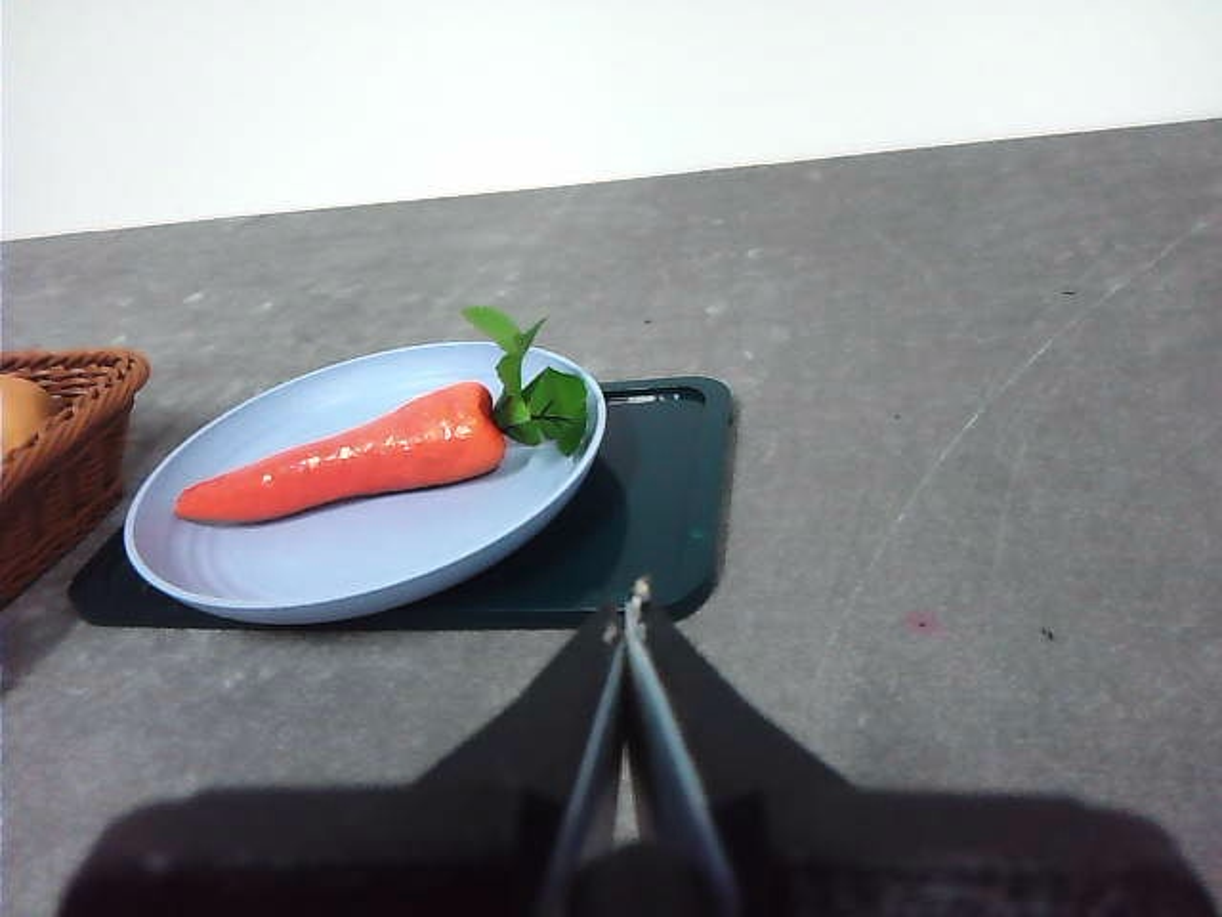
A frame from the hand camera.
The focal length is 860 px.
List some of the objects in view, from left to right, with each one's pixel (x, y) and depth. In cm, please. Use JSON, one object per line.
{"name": "yellow round bread", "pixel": [25, 405], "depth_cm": 38.0}
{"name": "brown wicker basket", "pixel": [58, 486], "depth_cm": 37.4}
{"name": "light blue oval plate", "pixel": [369, 554], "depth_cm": 34.8}
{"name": "orange toy carrot", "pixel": [455, 432], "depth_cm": 36.2}
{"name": "dark green tray", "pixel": [652, 503], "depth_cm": 35.6}

